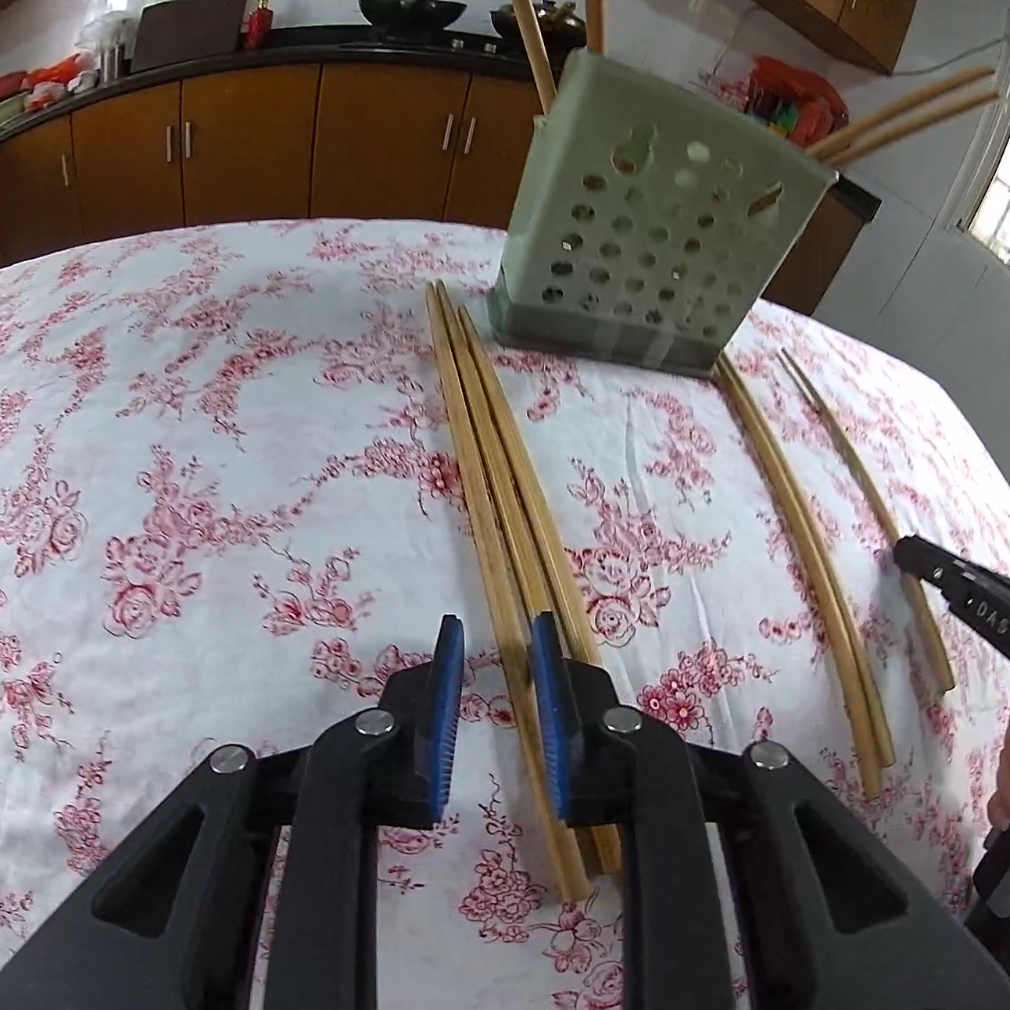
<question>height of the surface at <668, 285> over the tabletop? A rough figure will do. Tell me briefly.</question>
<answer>Relative to the tabletop, the height of the surface at <668, 285> is 2 inches.</answer>
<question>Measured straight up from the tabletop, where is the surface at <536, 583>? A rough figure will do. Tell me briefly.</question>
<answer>Relative to the tabletop, the height of the surface at <536, 583> is 0 inches.</answer>
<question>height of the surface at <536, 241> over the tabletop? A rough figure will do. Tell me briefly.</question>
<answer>Relative to the tabletop, the height of the surface at <536, 241> is 2 inches.</answer>
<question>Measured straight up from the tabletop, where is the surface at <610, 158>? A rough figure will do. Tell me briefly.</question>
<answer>The surface at <610, 158> is 4 inches above the tabletop.</answer>
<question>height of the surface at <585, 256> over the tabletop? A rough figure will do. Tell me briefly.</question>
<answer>Measured up from the tabletop, the surface at <585, 256> is at 2 inches.</answer>
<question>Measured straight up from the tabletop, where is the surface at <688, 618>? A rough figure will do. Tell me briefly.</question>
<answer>The surface at <688, 618> is 0 inches above the tabletop.</answer>
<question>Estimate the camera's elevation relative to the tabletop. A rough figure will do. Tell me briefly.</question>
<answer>The lens's height over the tabletop is 5 inches.</answer>
